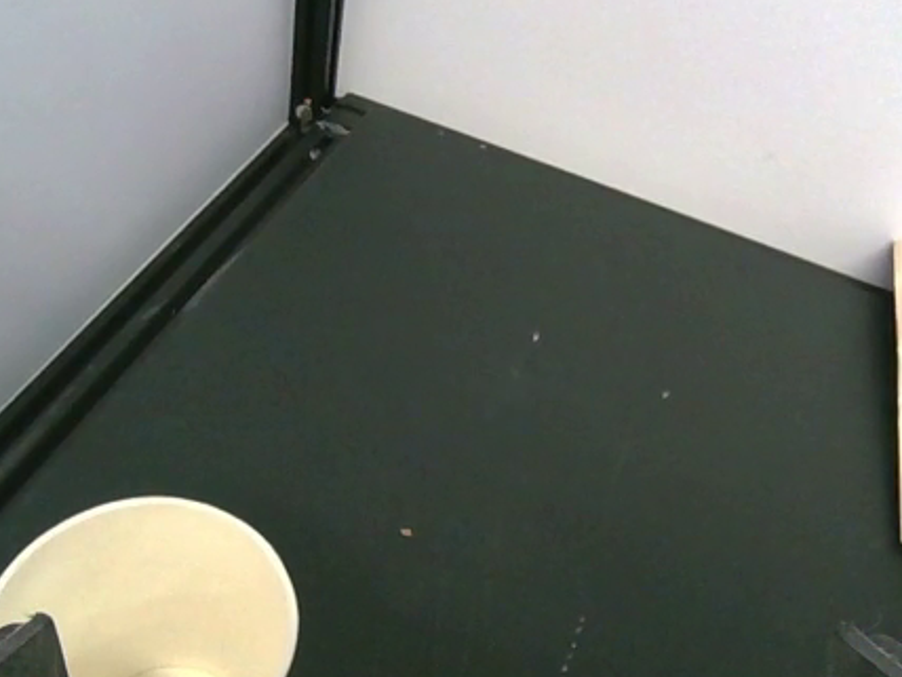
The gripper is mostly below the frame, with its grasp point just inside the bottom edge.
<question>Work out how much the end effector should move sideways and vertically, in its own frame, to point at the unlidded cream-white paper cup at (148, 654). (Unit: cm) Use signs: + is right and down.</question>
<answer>(-12, 16)</answer>
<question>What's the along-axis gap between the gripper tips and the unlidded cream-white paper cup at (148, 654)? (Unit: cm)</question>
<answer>17</answer>
